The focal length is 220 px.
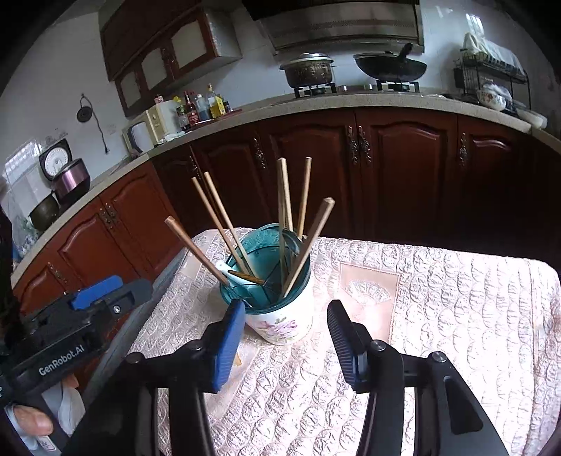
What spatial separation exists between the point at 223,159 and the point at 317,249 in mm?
785

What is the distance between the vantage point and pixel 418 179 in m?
0.68

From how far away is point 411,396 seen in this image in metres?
0.19

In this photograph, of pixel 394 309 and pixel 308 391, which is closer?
pixel 308 391

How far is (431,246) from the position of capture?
83.8 centimetres

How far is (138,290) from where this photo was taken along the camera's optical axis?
125mm

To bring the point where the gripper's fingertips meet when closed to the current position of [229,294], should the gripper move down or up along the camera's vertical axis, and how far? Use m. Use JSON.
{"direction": "down", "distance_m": 0.022}

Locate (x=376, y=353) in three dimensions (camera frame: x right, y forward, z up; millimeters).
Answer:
(36, 72, -42)

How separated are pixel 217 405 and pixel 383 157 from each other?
33.45 inches

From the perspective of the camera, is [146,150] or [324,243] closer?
[324,243]

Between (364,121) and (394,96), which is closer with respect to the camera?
(394,96)

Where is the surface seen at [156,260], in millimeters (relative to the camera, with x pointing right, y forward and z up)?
(-823, 1214, -82)

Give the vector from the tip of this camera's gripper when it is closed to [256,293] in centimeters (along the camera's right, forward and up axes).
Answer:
(-3.9, 16.3, -2.7)

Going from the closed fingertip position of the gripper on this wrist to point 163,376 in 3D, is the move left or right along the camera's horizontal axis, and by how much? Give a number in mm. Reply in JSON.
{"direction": "left", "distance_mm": 42}

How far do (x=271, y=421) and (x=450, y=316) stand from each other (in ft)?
0.96

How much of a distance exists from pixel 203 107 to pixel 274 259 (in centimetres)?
125.9

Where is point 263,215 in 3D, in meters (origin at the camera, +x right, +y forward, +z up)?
(-0.106, 1.098, 0.163)

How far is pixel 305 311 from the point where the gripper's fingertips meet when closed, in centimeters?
14.1

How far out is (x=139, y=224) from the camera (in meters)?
1.07

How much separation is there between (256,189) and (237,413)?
36.43 inches

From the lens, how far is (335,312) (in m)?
0.11

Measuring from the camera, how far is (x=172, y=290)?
1.373 ft

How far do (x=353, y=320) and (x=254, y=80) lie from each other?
143.6 cm

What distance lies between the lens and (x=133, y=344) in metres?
0.34

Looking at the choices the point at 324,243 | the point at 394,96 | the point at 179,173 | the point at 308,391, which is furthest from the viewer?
the point at 179,173

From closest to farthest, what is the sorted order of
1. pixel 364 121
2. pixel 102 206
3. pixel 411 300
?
pixel 411 300, pixel 364 121, pixel 102 206

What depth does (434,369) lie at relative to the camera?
2.26 inches
